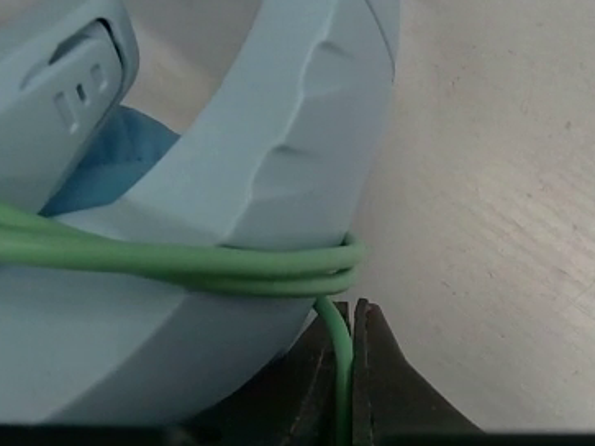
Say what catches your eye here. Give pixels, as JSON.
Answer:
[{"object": "pale-green cable", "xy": [100, 248]}]

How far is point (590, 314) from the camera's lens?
0.476ft

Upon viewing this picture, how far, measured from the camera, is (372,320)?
13.0cm

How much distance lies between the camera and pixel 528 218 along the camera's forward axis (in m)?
0.153

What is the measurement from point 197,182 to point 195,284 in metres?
0.014

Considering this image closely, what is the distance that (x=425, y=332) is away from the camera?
15.6 centimetres

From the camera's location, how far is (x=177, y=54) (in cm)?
18.8

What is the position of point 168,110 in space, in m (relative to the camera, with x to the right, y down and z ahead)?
(-0.036, -0.031, 0.186)

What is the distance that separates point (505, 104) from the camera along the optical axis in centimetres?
15.9

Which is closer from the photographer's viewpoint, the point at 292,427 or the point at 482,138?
the point at 292,427

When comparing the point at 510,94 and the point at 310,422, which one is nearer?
the point at 310,422

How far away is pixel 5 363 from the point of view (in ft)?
0.275

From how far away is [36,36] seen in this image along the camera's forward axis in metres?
0.105

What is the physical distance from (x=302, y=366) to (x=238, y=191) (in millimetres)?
33

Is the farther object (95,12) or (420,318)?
(420,318)

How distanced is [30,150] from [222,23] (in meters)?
0.095

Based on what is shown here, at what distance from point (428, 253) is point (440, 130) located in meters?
0.032

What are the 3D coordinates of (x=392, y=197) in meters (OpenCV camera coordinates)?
(0.025, -0.006, 0.164)
